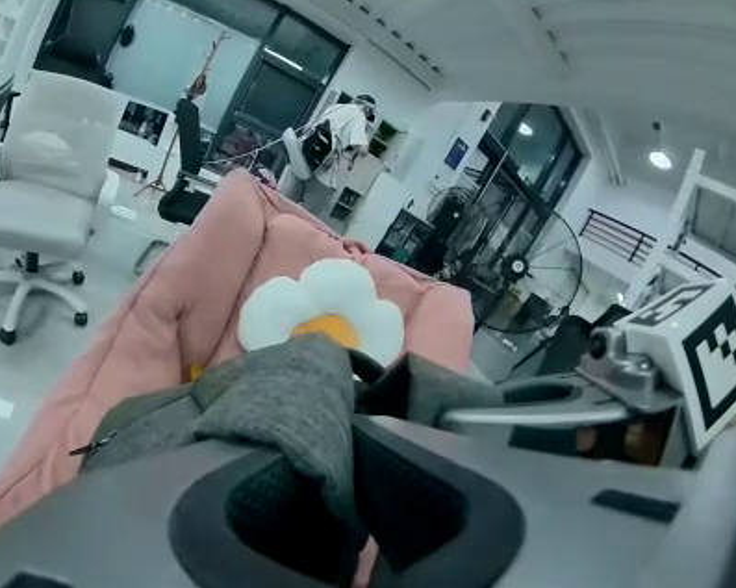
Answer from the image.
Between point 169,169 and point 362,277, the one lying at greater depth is point 169,169.
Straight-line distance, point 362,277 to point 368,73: 3.65m.
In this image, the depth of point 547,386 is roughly 0.18m.
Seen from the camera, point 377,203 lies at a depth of 3.40m.
